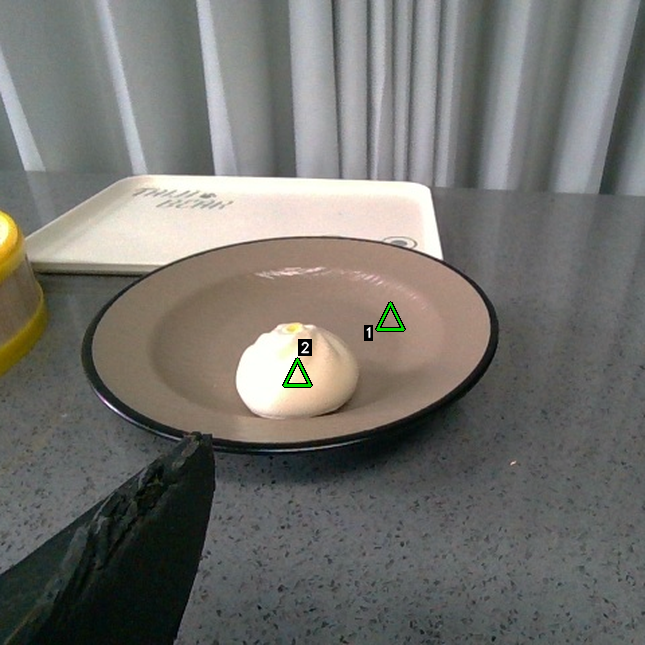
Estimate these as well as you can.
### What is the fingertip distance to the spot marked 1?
~256 mm

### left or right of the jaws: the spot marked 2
left

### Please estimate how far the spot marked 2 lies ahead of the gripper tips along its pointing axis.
~120 mm

